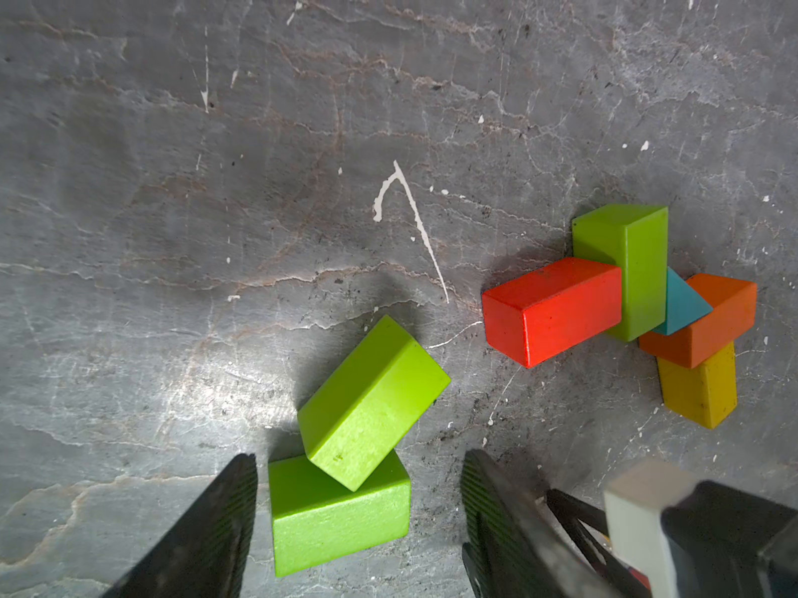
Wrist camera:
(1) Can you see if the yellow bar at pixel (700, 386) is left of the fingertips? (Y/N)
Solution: N
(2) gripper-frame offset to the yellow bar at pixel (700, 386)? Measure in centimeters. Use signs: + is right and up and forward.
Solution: (22.0, -6.2, 10.3)
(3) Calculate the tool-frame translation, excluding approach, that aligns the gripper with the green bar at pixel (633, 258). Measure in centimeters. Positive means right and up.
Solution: (13.2, 2.7)
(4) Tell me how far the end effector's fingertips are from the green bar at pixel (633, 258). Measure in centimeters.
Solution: 16.2
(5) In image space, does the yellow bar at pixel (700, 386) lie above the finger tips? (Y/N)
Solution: Y
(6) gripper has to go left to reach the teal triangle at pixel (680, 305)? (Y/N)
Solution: N
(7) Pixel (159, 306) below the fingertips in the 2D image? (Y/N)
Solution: N
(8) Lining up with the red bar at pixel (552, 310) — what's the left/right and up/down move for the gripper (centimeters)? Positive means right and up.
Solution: (8.8, 1.1)
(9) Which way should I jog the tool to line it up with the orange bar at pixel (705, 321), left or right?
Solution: right
